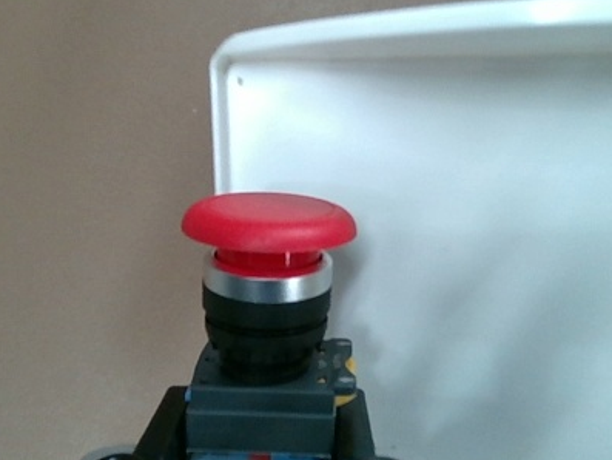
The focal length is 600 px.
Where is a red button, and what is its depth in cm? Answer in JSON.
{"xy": [264, 235], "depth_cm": 12.7}
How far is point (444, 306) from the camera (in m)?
0.17
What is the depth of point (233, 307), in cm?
13.2
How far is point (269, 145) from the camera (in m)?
0.18
